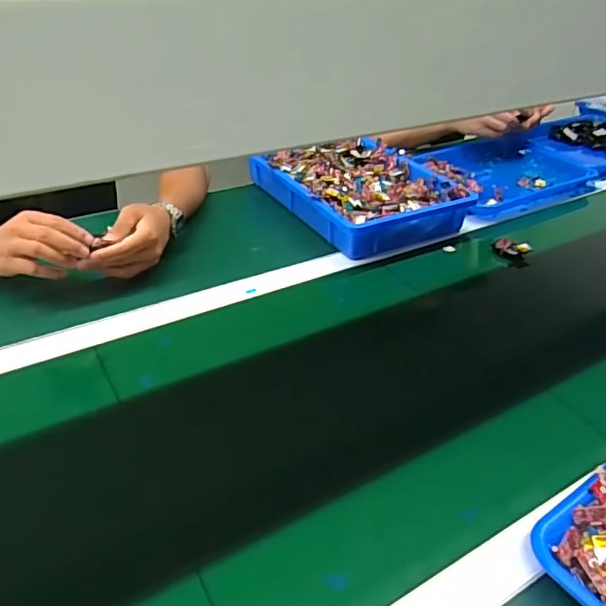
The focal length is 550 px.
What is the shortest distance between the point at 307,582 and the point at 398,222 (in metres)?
0.526

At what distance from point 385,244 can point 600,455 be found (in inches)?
15.50

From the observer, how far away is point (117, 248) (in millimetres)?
674

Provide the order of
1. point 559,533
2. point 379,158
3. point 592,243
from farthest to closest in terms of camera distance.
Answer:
point 592,243
point 379,158
point 559,533

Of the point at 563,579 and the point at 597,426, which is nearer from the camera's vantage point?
the point at 563,579

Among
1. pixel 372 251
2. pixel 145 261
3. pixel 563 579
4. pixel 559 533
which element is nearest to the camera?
pixel 563 579

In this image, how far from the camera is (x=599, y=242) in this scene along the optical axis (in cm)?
163.4

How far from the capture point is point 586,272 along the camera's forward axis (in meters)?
1.685

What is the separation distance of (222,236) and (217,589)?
540 mm

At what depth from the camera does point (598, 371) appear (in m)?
0.634

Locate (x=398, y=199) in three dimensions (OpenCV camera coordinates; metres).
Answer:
(0.151, -0.162, 0.859)

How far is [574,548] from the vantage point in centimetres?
43.0

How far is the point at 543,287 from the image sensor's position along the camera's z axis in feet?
5.860

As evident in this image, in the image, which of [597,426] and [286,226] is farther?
[286,226]

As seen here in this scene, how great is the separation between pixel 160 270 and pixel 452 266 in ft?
1.383

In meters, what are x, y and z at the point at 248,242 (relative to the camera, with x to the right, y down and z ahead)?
(-0.084, -0.093, 0.835)

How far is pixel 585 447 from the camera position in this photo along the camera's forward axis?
54.9 cm

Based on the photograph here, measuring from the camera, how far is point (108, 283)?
726 millimetres

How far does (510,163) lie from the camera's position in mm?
1133

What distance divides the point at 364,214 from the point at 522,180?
16.63 inches

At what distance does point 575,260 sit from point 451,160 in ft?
2.597

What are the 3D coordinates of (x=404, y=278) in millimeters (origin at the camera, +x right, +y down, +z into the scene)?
(145, -35, 787)

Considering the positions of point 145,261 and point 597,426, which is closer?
point 597,426
